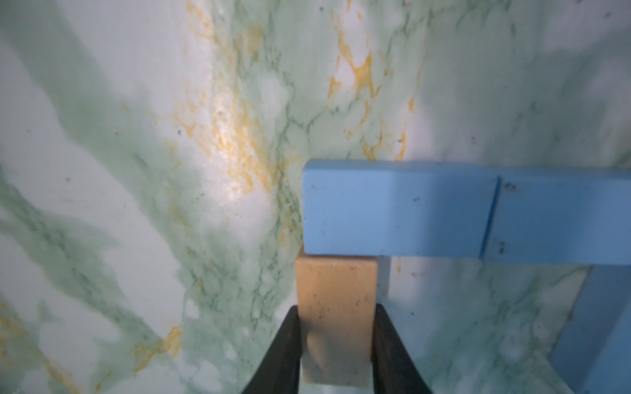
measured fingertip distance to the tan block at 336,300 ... 1.9 centimeters
